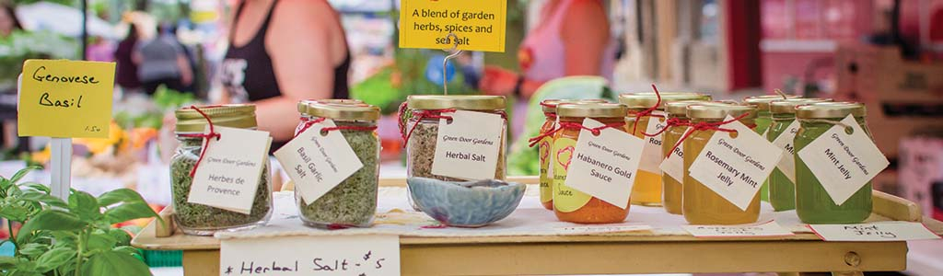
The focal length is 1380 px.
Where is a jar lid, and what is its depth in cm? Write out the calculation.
Pixel: (457, 102)
Opposite edges: (406, 102), (506, 104)
Span in the image = √((506 - 406)² + (104 - 102)²) = 100 px
True span ≈ 8.4 cm
Depth = focal length · true span / span in the image = 1380 · 8.4 / 100 = 115.9 cm
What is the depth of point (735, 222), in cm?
114.5
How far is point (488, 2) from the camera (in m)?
1.256
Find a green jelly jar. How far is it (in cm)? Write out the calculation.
Pixel: (811, 185)
Opposite edges: (821, 103), (830, 223)
Span in the image = √((830 - 821)² + (223 - 103)²) = 120 px
True span ≈ 10.0 cm
Depth = focal length · true span / span in the image = 1380 · 10.0 / 120 = 115.0 cm
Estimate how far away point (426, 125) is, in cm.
118.9
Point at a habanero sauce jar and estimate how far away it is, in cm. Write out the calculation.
Pixel: (563, 157)
Opposite edges: (581, 223), (584, 104)
Span in the image = √((584 - 581)² + (223 - 104)²) = 119 px
True span ≈ 9.9 cm
Depth = focal length · true span / span in the image = 1380 · 9.9 / 119 = 114.8 cm
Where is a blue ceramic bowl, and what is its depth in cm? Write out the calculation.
Pixel: (466, 200)
Opposite edges: (410, 195), (519, 202)
Span in the image = √((519 - 410)² + (202 - 195)²) = 109 px
True span ≈ 8.9 cm
Depth = focal length · true span / span in the image = 1380 · 8.9 / 109 = 112.7 cm
